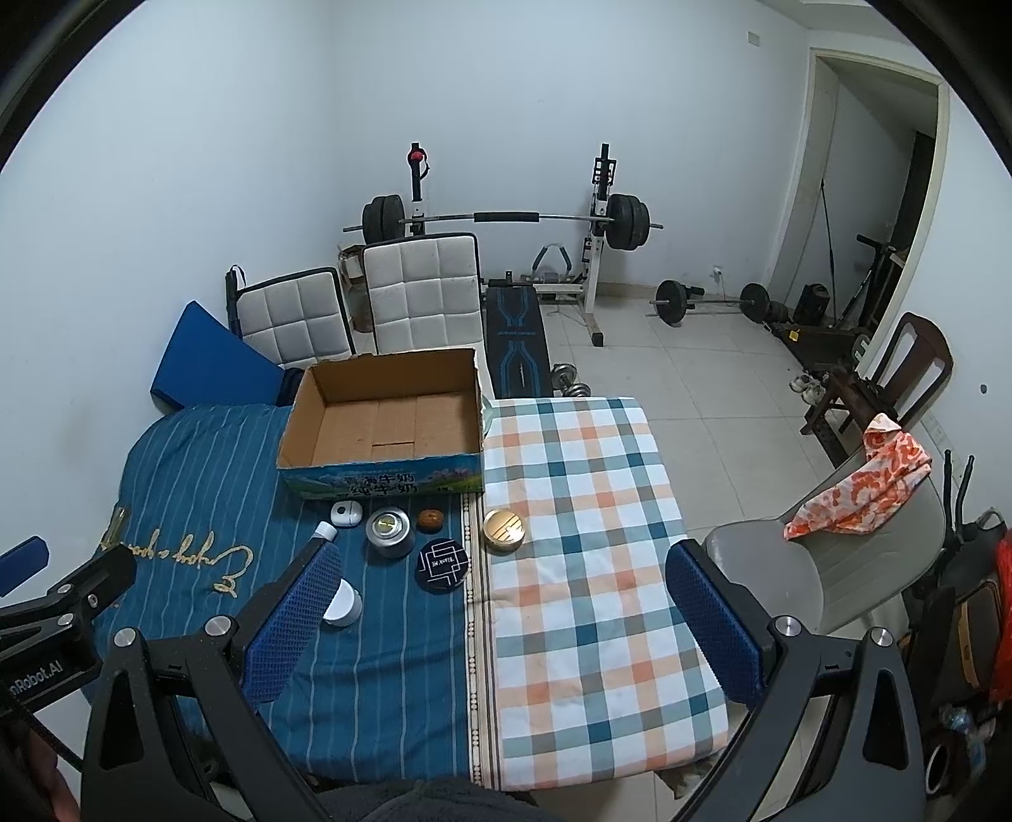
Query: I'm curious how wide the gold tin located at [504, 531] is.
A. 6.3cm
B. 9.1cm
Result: A. 6.3cm
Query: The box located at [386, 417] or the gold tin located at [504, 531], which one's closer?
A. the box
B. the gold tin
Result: B. the gold tin
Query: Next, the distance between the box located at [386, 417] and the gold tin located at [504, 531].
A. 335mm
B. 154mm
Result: A. 335mm
